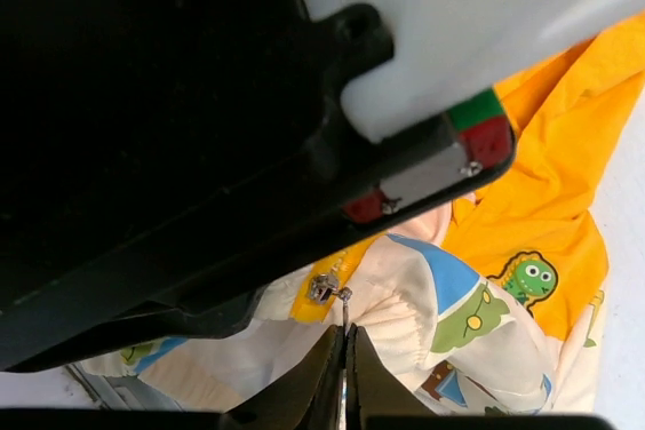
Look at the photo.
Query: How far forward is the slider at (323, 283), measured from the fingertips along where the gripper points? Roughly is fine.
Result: About 1 cm along the axis.
